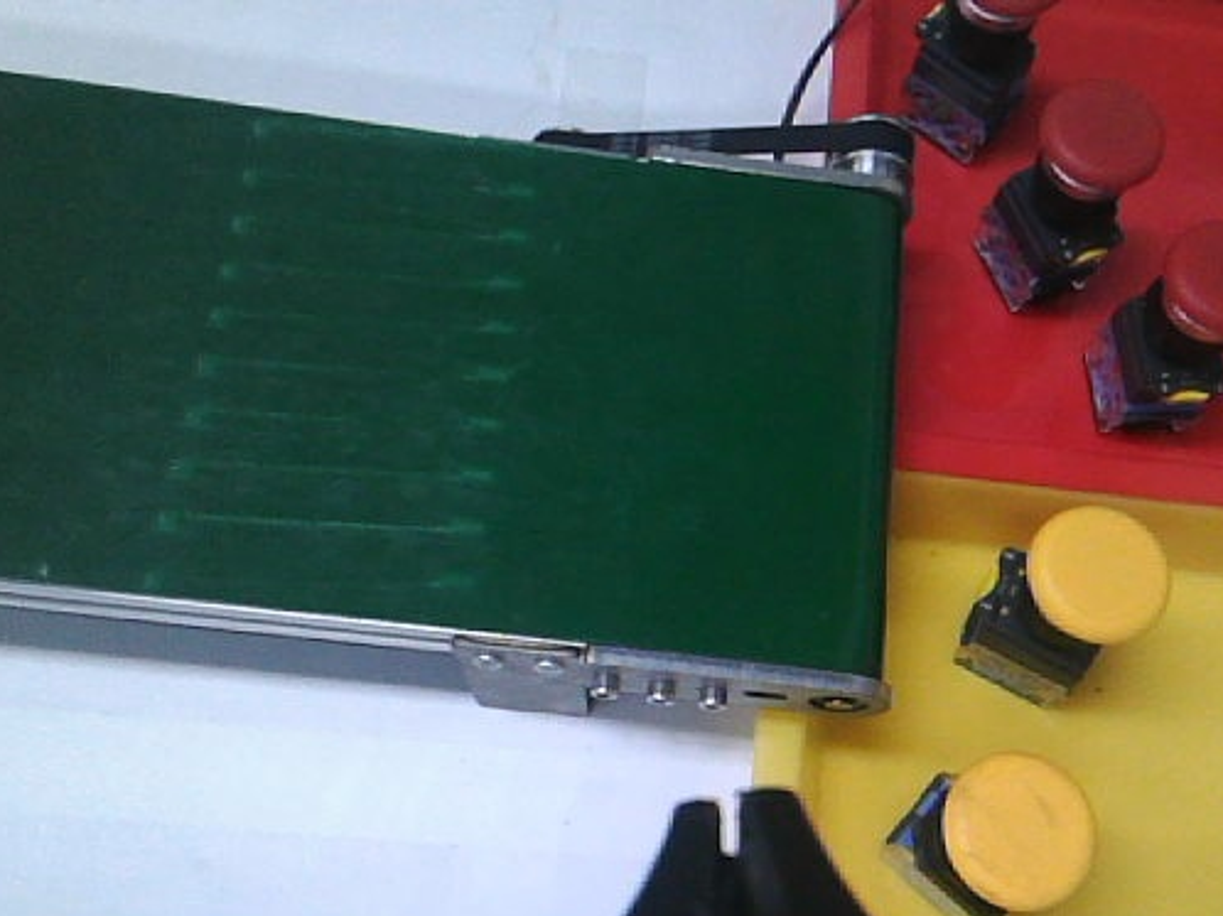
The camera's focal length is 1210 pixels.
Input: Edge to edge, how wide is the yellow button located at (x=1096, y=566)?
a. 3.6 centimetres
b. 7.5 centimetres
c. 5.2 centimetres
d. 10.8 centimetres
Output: a
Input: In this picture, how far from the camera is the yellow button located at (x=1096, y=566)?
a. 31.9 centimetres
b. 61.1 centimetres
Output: a
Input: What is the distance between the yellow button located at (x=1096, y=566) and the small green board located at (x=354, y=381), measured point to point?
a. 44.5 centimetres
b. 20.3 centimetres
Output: b
